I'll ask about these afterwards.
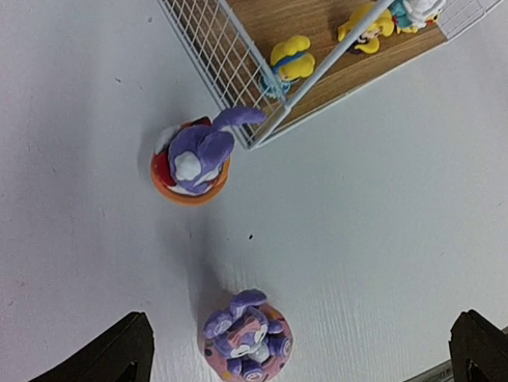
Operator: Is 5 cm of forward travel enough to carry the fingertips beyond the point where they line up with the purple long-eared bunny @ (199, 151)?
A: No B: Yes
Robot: A
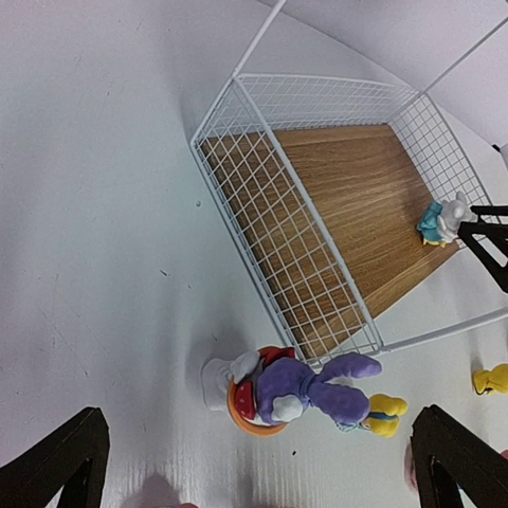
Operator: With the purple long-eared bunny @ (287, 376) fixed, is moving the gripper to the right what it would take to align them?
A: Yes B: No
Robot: A
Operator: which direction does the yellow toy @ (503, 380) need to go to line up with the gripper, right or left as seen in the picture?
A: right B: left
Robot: B
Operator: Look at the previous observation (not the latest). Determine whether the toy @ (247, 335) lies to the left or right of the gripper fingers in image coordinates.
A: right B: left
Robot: B
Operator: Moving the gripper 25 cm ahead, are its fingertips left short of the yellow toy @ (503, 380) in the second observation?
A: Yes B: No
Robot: B
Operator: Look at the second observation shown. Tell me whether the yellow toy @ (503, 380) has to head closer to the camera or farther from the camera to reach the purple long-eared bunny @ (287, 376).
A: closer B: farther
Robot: A
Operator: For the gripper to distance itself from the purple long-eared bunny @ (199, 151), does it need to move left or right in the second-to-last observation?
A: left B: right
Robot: B
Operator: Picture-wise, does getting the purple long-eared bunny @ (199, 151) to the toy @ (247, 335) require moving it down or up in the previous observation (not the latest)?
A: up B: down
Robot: B
